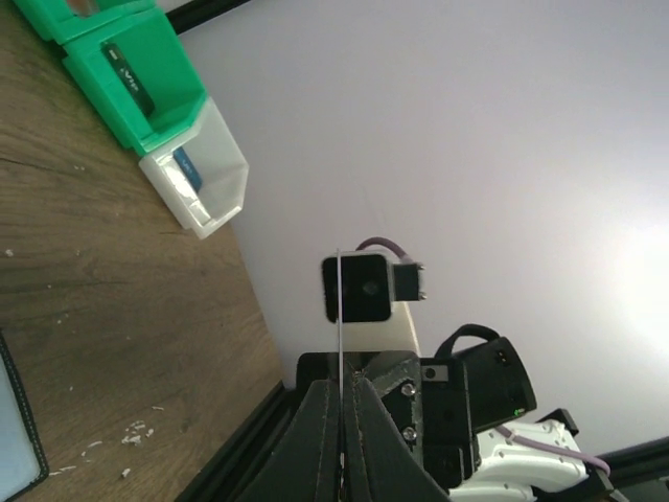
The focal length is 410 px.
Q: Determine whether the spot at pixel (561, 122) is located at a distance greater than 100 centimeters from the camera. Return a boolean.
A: false
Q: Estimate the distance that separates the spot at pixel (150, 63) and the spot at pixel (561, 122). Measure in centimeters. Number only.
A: 66.0
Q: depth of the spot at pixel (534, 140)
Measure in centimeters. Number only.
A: 70.7
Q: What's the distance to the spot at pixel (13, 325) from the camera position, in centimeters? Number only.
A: 26.3
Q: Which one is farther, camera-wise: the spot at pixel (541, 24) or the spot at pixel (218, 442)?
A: spot at pixel (541, 24)
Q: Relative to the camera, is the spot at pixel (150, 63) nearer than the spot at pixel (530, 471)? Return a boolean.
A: false
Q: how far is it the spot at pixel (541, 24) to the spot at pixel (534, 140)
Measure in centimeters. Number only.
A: 20.2
